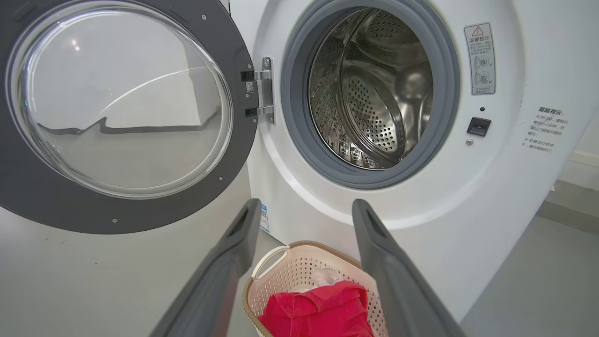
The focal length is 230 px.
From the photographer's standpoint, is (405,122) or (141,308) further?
(405,122)

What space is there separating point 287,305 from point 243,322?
19.8 cm

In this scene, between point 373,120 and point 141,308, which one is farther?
point 373,120

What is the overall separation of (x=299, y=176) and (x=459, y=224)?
34.4 centimetres

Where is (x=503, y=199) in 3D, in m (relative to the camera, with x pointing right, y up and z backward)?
(0.272, -0.016, -0.295)

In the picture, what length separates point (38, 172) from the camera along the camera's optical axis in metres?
0.34

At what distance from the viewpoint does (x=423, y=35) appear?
0.981ft

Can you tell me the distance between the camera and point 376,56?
67.2cm

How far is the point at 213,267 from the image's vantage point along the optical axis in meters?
0.07

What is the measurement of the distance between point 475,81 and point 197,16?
44.1 centimetres

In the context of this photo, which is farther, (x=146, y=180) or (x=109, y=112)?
(x=146, y=180)

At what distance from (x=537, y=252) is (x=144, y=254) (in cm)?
128.7

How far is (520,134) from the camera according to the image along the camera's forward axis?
25.9 centimetres

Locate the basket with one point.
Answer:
[263, 271]

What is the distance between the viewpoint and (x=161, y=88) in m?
0.40

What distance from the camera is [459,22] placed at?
0.889 ft

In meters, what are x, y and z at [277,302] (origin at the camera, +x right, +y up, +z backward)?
(-0.038, -0.218, -0.435)

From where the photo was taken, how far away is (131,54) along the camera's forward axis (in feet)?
1.16
